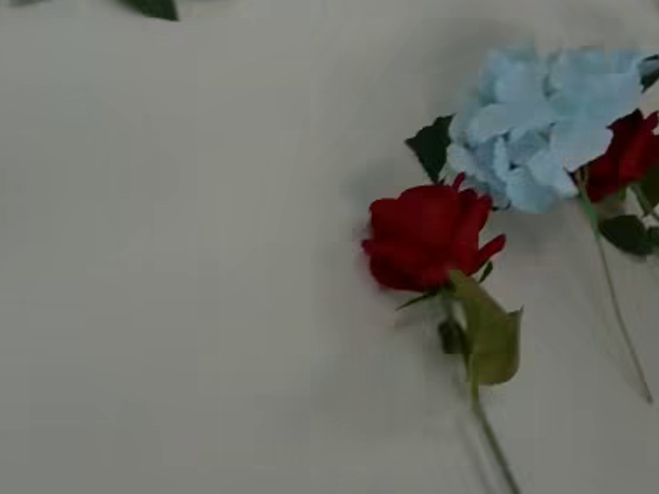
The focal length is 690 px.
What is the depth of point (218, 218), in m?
0.395
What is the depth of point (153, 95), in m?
0.402
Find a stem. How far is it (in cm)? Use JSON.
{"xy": [637, 359], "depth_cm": 53.3}
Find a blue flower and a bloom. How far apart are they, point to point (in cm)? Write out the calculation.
Blue flower: pixel (523, 130), depth: about 46.0 cm
Bloom: pixel (418, 239), depth: about 40.0 cm
Gap in the image plane: about 11.1 cm
Depth gap = 46.0 - 40.0 = 6.0 cm
Total distance = sqrt(gap in the image plane^2 + depth gap^2) = sqrt(11.1^2 + 6.0^2) = 12.6 cm
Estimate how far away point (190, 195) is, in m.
0.391
